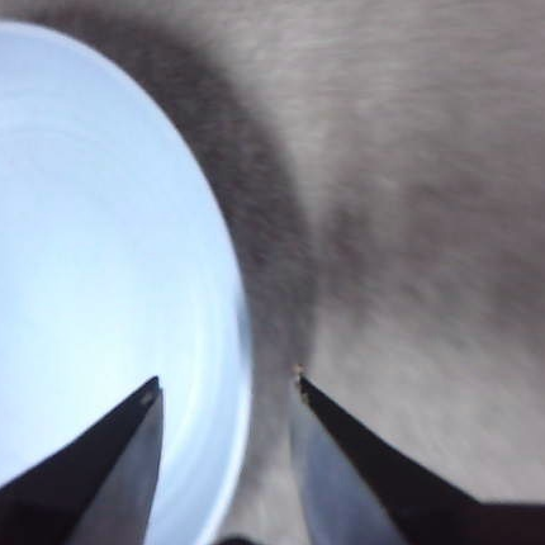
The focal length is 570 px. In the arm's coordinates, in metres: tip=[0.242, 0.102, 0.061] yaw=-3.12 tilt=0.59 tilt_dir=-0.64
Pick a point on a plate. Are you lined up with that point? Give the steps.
Plate: pixel (23, 251)
Where the gripper would land: (311, 379)
Gap right in the picture ≈ -0.106 m
Gap up in the picture ≈ 0.037 m
Picture right, in the arm's axes = (cos(yaw), sin(yaw)) = (cos(-3.12), sin(-3.12)) = (-1.000, -0.022)
Picture up, in the arm's axes = (-sin(yaw), cos(yaw)) = (0.022, -1.000)
Move = gap right × picture right + gap up × picture up = -0.106 × (-1.000, -0.022) + 0.037 × (0.022, -1.000) = (0.107, -0.035) m
Target = tip + move = (0.242, 0.102) + (0.107, -0.035) = (0.349, 0.067) m
Distance to move = √(0.107² + (-0.035)²) = 0.113 m
Lined up (within 0.02 m)? 0.113 ≥ 0.02, so no
